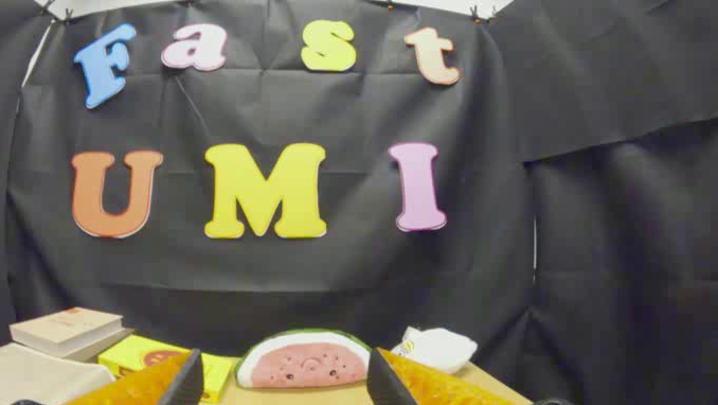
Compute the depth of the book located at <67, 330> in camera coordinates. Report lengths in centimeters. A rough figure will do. 47
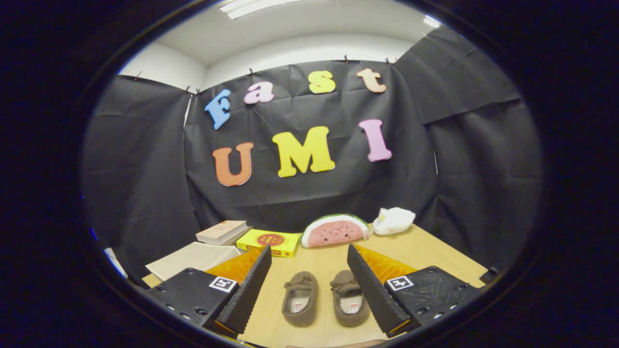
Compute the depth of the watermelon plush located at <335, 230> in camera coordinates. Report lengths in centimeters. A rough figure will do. 62
